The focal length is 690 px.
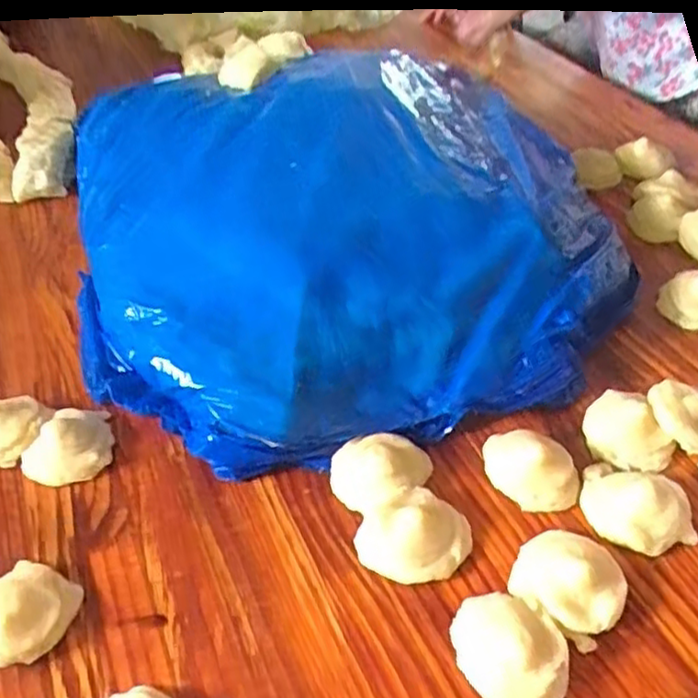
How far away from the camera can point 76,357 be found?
77.1cm

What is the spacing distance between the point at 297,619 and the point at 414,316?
0.296 m

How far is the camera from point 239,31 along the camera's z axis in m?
1.338

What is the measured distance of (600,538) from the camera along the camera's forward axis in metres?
0.575

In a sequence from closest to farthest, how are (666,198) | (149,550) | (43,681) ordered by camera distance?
(43,681) < (149,550) < (666,198)

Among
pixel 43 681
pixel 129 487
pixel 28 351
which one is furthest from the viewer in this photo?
pixel 28 351

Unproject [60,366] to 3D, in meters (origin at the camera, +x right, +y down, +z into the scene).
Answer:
(-0.325, 0.020, 0.782)

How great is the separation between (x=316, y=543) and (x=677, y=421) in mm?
344

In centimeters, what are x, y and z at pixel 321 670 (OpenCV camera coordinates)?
(-2.0, 23.7, 51.1)

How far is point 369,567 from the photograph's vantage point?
0.567 meters

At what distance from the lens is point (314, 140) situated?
84.9cm

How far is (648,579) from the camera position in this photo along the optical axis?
0.556 metres

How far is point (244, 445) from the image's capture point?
24.61 inches

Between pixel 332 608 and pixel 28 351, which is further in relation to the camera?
pixel 28 351

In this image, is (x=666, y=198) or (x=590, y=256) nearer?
(x=590, y=256)

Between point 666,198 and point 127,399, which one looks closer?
point 127,399

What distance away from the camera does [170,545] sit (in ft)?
1.947

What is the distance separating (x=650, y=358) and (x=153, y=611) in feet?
1.759

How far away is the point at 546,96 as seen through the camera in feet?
4.036

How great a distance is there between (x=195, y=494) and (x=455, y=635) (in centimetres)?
25.7

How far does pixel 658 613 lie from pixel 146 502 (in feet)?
1.435

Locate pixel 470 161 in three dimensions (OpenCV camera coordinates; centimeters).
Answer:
(14.4, -22.2, 82.2)

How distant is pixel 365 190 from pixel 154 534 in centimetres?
42.4
